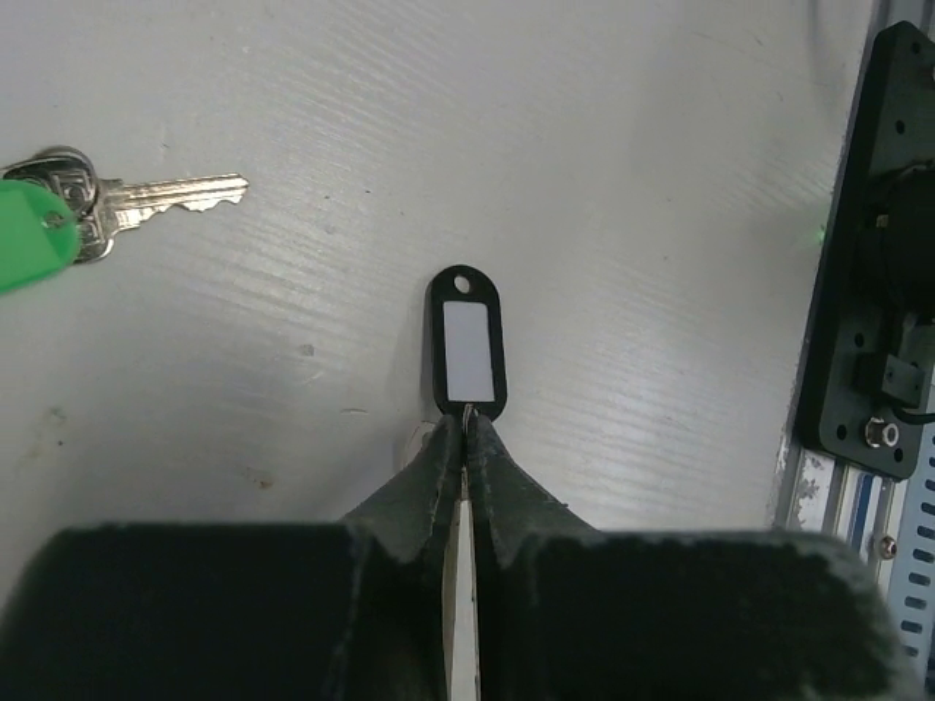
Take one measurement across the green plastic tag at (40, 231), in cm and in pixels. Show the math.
Physical size ~ 2.0 cm
Endpoints: (40, 186), (40, 278)
Size in the image = 278 - 186 = 92 px
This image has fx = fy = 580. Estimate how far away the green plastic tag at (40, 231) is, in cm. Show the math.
Distance = focal length * physical size / size in the image = 580 * 2.0 / 92 = 12.6 cm
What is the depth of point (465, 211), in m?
0.17
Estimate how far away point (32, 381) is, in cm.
13.0
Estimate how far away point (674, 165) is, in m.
0.21
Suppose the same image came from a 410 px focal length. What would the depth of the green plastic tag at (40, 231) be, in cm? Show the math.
Distance = focal length * physical size / size in the image = 410 * 2.0 / 92 = 8.9 cm
